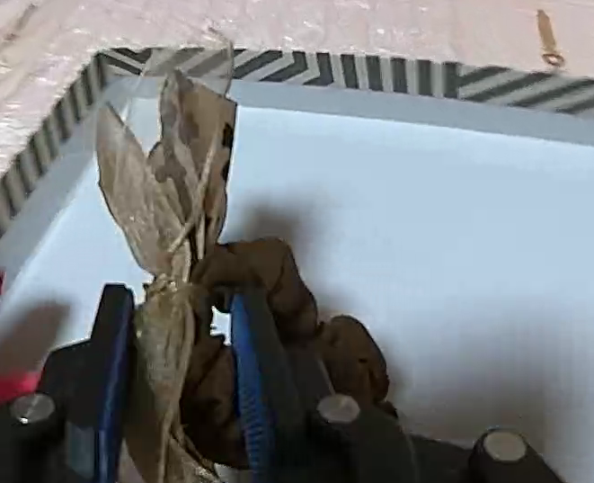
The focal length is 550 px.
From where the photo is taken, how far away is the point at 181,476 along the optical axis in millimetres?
111

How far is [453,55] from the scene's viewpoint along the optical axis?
0.266m

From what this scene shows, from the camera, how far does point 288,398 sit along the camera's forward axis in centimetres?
8.8

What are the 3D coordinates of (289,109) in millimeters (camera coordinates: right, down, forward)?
(-3, -62, 257)

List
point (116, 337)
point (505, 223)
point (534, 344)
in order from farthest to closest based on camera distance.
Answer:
point (505, 223) → point (534, 344) → point (116, 337)

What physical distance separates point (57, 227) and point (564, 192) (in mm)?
230

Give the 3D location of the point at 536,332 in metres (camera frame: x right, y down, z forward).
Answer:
(0.086, 0.034, 0.182)

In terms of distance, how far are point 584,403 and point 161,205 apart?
0.499 feet

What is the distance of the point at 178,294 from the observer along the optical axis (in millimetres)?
118

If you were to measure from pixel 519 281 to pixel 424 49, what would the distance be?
0.457 ft

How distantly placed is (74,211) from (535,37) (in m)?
0.257

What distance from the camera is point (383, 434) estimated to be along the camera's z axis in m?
0.080

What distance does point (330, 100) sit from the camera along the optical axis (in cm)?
24.4

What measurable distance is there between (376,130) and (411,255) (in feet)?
0.210

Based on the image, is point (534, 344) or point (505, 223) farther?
point (505, 223)

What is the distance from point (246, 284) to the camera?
0.132m

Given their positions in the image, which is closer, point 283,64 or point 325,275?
point 325,275

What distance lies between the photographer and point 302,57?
229 millimetres

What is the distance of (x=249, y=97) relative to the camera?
0.259 meters

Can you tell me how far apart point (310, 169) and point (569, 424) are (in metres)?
0.149

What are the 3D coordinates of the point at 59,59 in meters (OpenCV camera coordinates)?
(-0.161, -0.124, 0.337)

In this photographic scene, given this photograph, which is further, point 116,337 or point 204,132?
point 204,132

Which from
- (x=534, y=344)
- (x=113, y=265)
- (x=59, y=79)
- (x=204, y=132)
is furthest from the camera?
(x=59, y=79)
